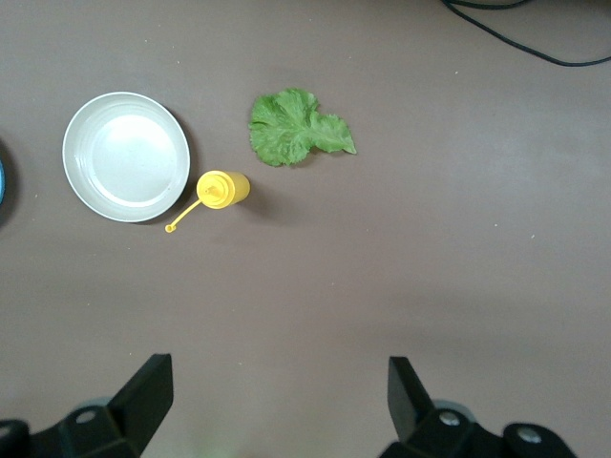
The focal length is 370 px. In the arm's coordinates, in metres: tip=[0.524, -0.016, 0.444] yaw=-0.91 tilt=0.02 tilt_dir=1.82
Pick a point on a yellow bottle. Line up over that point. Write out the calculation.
Yellow bottle: at (221, 190)
Where the gripper would land: (303, 237)
Error right in the image ≈ -0.095 m
Error up in the image ≈ 0.079 m
Image right, in the arm's axes = (cos(yaw), sin(yaw)) = (cos(-0.91), sin(-0.91)) = (0.614, -0.790)
Image up, in the arm's axes = (-sin(yaw), cos(yaw)) = (0.790, 0.614)
Move = error right × image right + error up × image up = -0.095 × (0.614, -0.790) + 0.079 × (0.790, 0.614) = (0.004, 0.124) m
Target = tip + move = (0.524, -0.016) + (0.004, 0.124) = (0.528, 0.108) m
Distance to move = √(0.004² + 0.124²) = 0.124 m
Lined up to begin with (within 0.02 m)? 0.124 ≥ 0.02, so no
